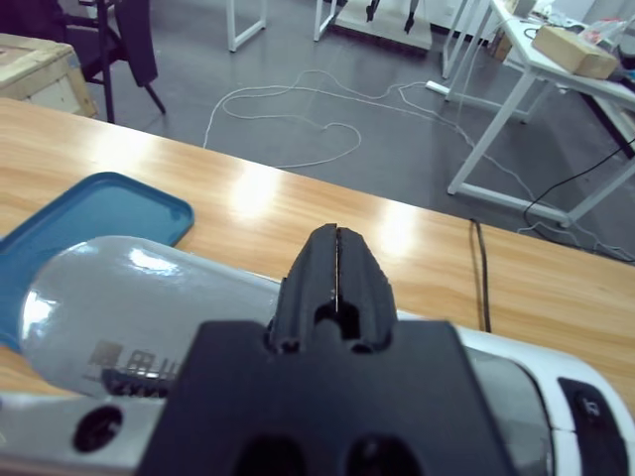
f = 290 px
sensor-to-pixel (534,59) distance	3.7 feet
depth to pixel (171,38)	7.6 feet
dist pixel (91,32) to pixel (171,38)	4.2 feet
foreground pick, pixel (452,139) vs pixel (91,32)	pixel (91,32)
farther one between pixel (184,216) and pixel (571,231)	pixel (571,231)
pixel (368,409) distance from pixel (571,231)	7.2 feet
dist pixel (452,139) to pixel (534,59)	3.2 feet
